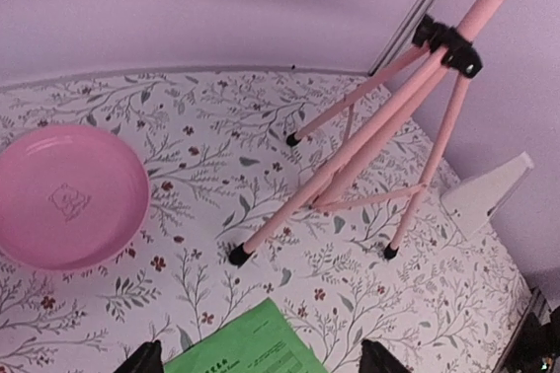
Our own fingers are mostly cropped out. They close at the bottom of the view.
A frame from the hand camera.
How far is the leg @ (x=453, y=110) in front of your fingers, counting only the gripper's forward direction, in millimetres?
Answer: 237
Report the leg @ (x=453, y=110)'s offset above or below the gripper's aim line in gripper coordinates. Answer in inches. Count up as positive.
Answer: 1.3
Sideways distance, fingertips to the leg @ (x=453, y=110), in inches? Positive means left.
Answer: -7.5
